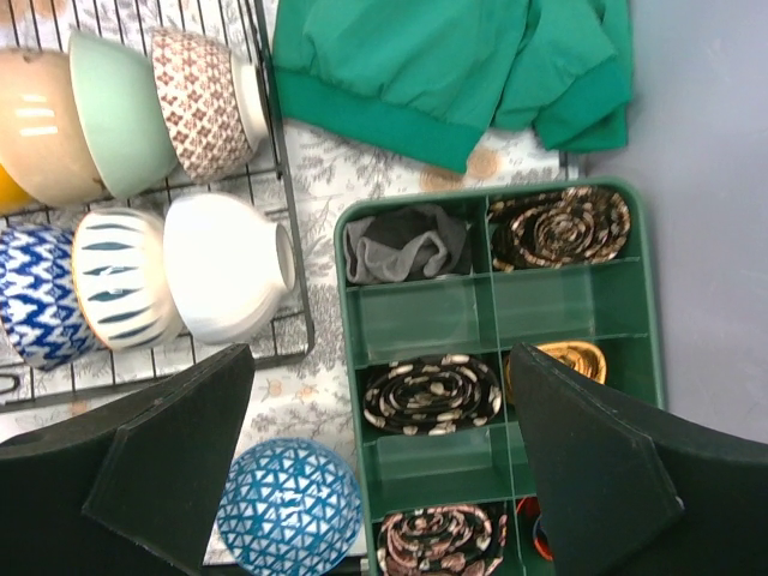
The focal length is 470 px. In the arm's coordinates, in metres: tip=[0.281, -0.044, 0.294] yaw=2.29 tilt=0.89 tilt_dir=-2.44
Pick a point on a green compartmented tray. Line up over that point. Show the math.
Green compartmented tray: pixel (475, 315)
Spot straight below the gripper: (376, 318)
Gap right in the image ≈ 0.091 m
Gap up in the image ≈ 0.004 m
Image right, in the arm's axes = (cos(yaw), sin(yaw)) = (cos(2.29), sin(2.29)) = (-0.659, 0.752)
Image up, in the arm's axes = (-sin(yaw), cos(yaw)) = (-0.752, -0.659)
Move = gap right * image right + gap up * image up = 0.091 * (-0.659, 0.752) + 0.004 * (-0.752, -0.659) = (-0.063, 0.066) m
New position = tip + move = (0.281, -0.044) + (-0.063, 0.066) = (0.218, 0.022) m
Distance to move = sqrt((-0.063)^2 + 0.066^2) = 0.091 m
Lined up before the move (within 0.02 m)? 0.091 >= 0.02, so no
